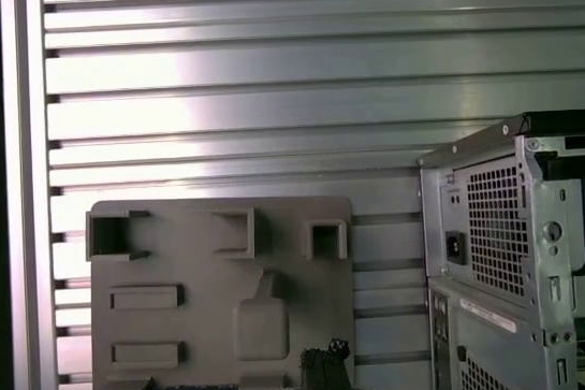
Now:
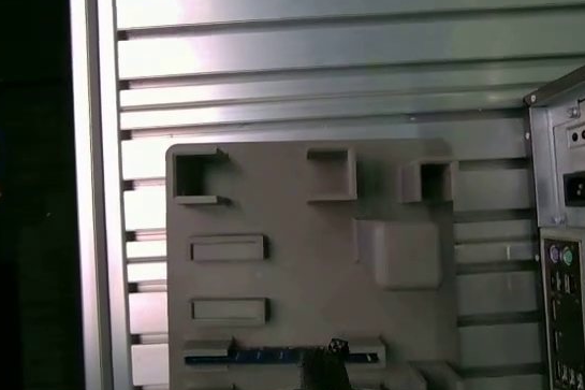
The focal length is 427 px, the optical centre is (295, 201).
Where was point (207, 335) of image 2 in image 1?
[128, 375]
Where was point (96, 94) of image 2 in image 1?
[26, 153]
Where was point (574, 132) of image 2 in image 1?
[452, 195]
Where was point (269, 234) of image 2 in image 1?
[184, 284]
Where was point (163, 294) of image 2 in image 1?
[89, 338]
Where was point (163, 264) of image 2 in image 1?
[89, 311]
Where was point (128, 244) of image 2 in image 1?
[57, 292]
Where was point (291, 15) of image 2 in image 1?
[208, 82]
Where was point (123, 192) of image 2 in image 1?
[53, 245]
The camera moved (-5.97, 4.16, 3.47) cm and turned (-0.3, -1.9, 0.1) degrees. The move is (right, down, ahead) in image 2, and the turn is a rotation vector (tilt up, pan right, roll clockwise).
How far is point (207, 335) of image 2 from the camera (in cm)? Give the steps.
Match in image 1: (128, 375)
Lens distortion: small
Corrected for the turn = (128, 375) rotated by (0.3, 1.9, -0.1) degrees = (145, 371)
Disparity in x = 145 - 207 = -62 px
Pixels from centre = 145 - 295 = -150 px
Depth = (focal length × move right - pixels from centre × move ahead) / disparity = (427 × (-5.97) - (-150) × 3.47) / (-62) = (-2549.19 - (-520.5)) / (-62) = -2028.69 / (-62) = 32.7 cm
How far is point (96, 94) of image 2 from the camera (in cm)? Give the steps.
Match in image 1: (26, 153)
Lens distortion: small
Corrected for the turn = (26, 153) rotated by (0.3, 1.9, -0.1) degrees = (45, 152)
Disparity in y = 152 - 94 = 58 px
Pixels from centre = 152 - 201 = -49 px
Depth = (focal length × move down - pixels from centre × move ahead) / disparity = (427 × 4.16 - (-49) × 3.47) / 58 = (1776.32 - (-170.03)) / 58 = 1946.35 / 58 = 33.6 cm
